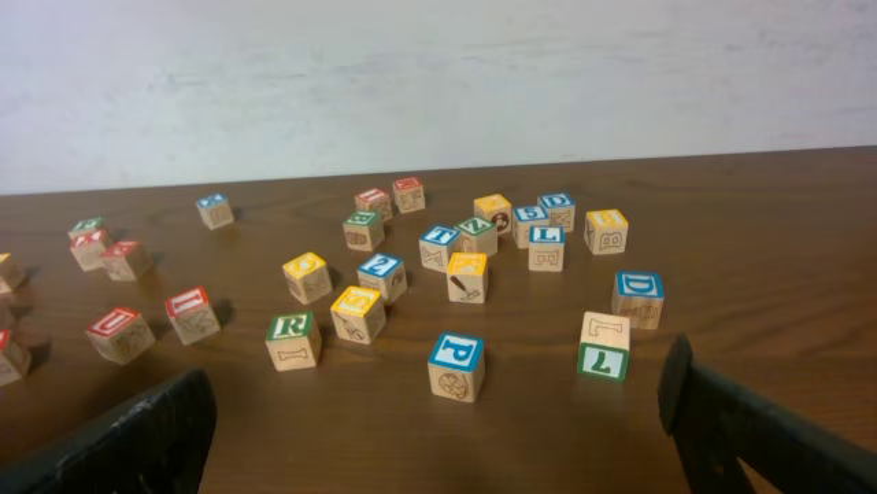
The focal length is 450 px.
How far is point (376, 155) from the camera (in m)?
0.618
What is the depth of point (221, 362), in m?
0.340
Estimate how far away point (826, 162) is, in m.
0.535
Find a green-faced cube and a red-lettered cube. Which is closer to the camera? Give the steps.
Green-faced cube: pixel (293, 342), depth ~ 31.5 cm
Red-lettered cube: pixel (189, 313), depth ~ 35.3 cm
Depths: 31.5 < 35.3
Answer: green-faced cube
